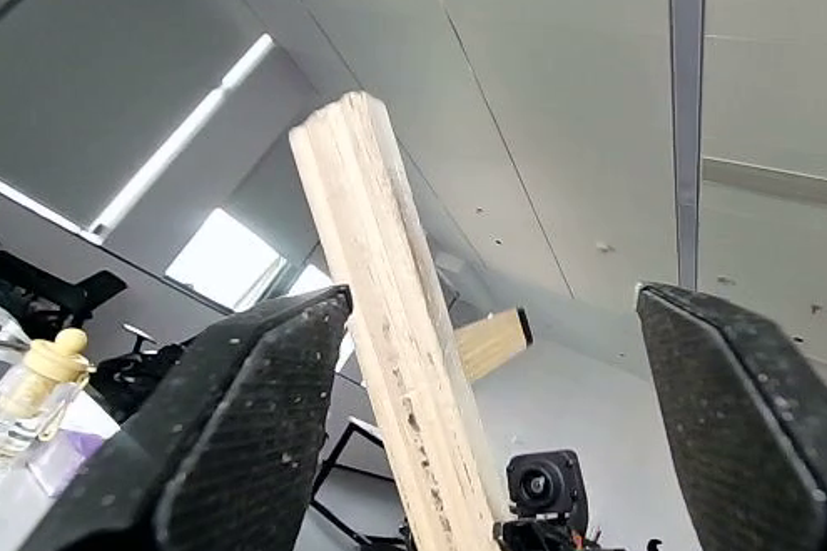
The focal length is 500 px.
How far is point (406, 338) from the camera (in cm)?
18.8
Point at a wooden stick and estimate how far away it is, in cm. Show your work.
Position in the image: (405, 384)
Edge pixels: (364, 382), (457, 353)
Span in pixels = √((457 − 364)² + (382 − 353)²) = 97 px
True span ≈ 3.7 cm
Distance = focal length × true span ÷ span in pixels = 500 × 3.7 ÷ 97 = 19.1 cm
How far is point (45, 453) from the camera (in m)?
0.682
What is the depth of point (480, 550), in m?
0.183
